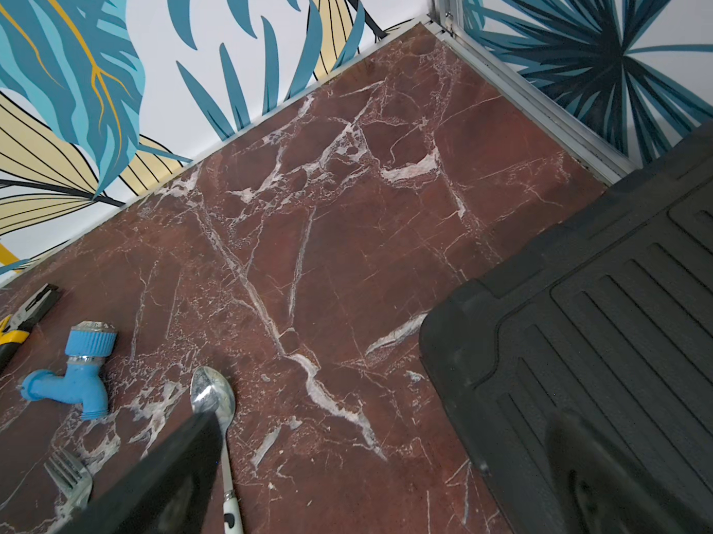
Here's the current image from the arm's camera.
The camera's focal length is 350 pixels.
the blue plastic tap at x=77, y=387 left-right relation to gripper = Left
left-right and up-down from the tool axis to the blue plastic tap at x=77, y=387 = Left by 29.0 cm, down by 18.4 cm
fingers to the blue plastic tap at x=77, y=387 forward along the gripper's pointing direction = 16.6 cm
